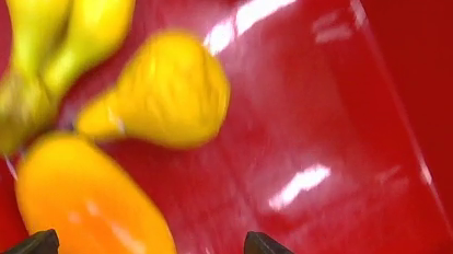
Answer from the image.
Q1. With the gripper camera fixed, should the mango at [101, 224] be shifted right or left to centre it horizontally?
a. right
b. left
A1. a.

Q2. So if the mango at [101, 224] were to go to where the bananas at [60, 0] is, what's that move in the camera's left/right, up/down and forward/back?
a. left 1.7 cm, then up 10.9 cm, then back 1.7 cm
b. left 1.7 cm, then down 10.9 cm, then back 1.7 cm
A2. a.

